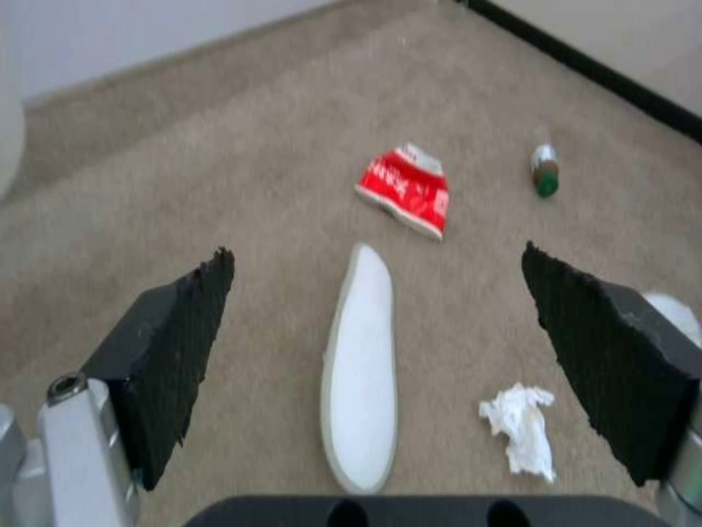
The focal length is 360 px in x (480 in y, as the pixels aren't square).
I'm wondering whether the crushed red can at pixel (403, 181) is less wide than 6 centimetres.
nope
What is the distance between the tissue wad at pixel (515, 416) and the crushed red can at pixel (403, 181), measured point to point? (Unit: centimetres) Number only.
33.1
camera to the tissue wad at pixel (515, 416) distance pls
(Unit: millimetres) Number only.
431
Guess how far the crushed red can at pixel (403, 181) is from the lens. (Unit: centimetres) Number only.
62.2
